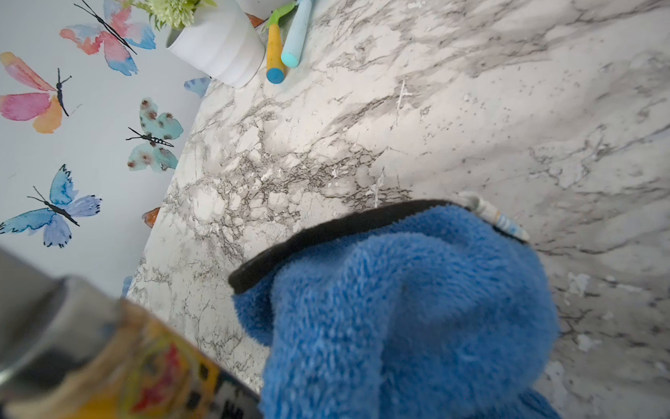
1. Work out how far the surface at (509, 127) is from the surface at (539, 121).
1.5 centimeters
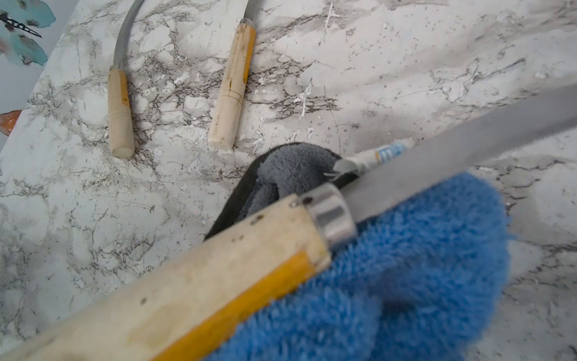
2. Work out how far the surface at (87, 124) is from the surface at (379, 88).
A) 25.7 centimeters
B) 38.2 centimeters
B
